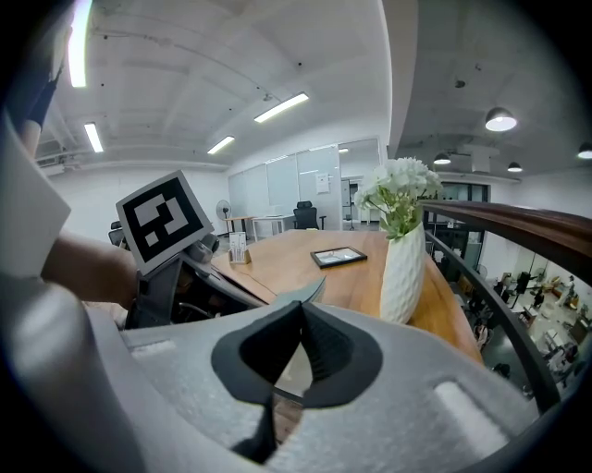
Query: Depth to the spot at pixel 405,187, please. Use m.
Result: 0.15m
Query: Depth to the spot at pixel 332,213, please. Use m.
Result: 3.43m
Query: Depth to the spot at pixel 317,345, please. Use m.
Result: 0.08m
Query: Depth to the spot at pixel 218,213, please. Use m.
Result: 4.92m
Query: Depth to the spot at pixel 229,294, please. Use m.
Result: 0.11m
Query: Depth to the spot at pixel 394,140, please. Use m.
Result: 2.16m
Query: Calculate the distance from the spot at pixel 317,345 to the spot at pixel 229,294. Use m.
Result: 0.08m
